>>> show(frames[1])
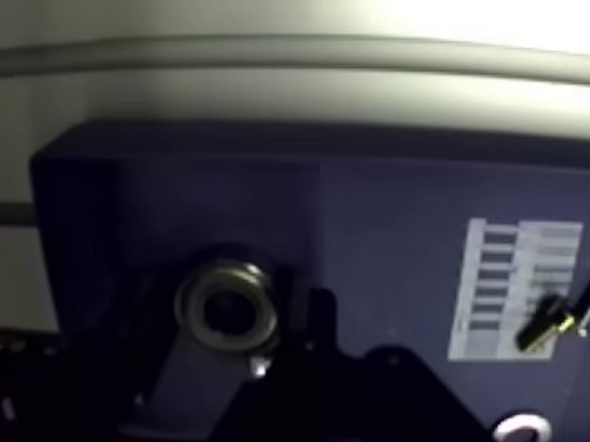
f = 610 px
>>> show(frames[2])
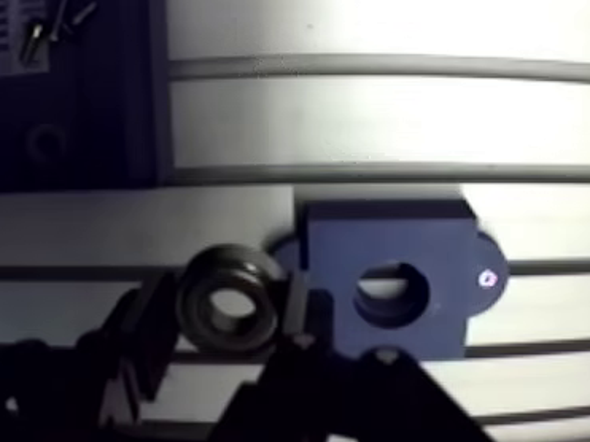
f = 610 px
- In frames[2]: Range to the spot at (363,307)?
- 0.282 m
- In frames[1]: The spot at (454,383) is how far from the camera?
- 0.193 m
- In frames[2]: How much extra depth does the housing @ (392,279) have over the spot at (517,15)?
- 0.041 m
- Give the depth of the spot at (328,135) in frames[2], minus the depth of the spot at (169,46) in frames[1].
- 0.106 m
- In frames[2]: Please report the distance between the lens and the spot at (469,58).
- 0.261 m
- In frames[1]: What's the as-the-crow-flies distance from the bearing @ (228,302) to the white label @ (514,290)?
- 0.087 m
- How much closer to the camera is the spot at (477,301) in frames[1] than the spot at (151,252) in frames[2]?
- 0.116 m
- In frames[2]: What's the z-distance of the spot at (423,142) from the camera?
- 0.270 m
